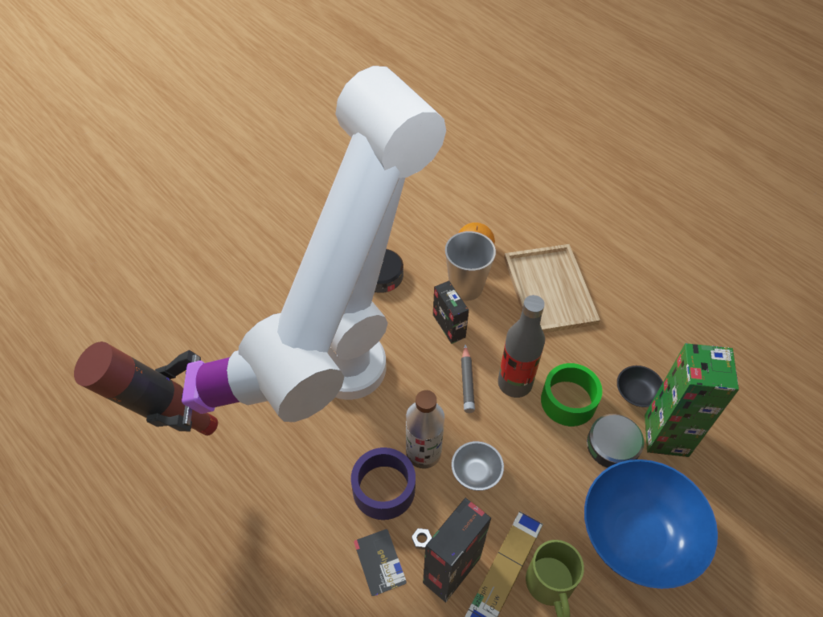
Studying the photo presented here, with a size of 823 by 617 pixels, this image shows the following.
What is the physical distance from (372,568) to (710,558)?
47.8 cm

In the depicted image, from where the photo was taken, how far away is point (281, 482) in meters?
1.18

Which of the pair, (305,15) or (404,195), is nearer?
(404,195)

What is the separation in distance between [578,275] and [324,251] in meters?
0.65

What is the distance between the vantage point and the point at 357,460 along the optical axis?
114.6cm

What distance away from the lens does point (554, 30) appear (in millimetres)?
1861

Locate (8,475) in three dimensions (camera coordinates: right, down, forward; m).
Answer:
(-0.633, 0.262, 1.179)

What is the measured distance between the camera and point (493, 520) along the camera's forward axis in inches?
44.96

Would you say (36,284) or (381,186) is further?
(36,284)

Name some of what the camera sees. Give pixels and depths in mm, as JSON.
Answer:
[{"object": "bowl", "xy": [477, 466], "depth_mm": 1189}, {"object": "bottle", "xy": [522, 350], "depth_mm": 1149}]

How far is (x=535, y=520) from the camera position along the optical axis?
1.11 metres

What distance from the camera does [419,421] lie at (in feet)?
3.54

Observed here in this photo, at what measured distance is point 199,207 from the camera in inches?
59.42

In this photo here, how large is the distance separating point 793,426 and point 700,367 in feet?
1.05

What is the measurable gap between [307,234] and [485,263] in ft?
1.18

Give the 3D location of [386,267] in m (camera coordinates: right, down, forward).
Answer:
(-0.045, -0.076, 1.380)

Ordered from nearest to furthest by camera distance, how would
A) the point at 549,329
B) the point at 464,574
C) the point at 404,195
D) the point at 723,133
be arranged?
1. the point at 464,574
2. the point at 549,329
3. the point at 404,195
4. the point at 723,133

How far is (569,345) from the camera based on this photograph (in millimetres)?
1325
